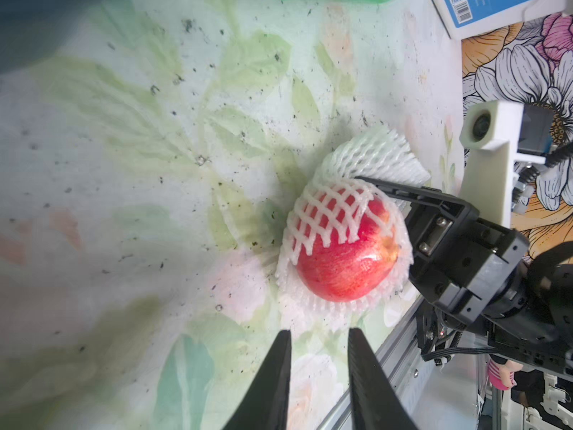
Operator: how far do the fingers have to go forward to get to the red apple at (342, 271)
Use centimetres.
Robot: 3.4 centimetres
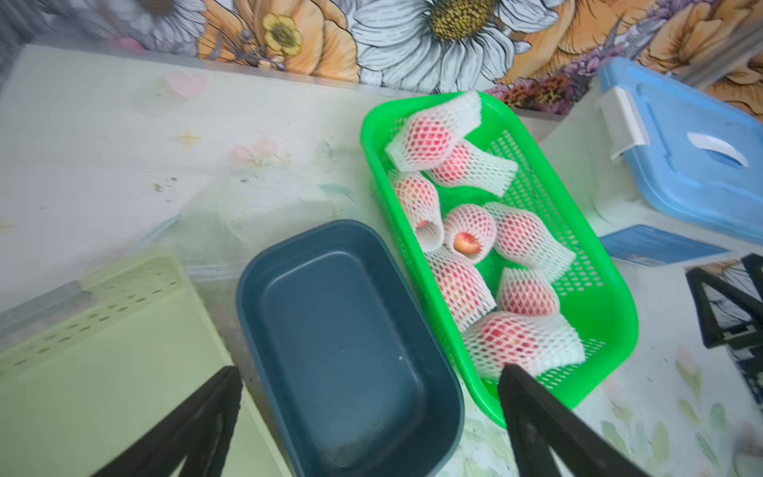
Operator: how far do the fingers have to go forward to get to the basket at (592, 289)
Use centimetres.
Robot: 22.1 centimetres
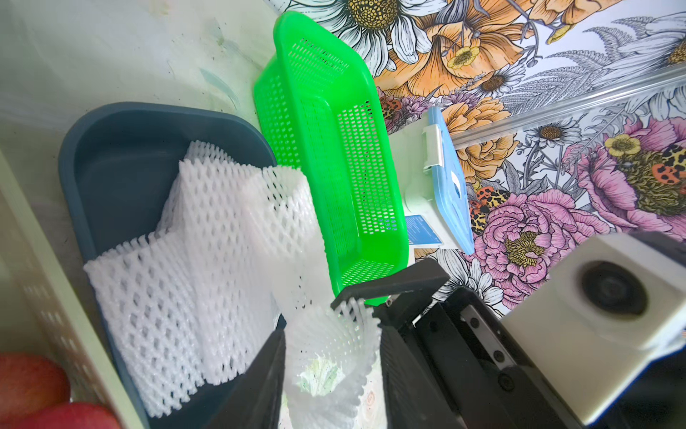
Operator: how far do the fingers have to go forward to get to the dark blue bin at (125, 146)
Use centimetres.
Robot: 14.0 centimetres
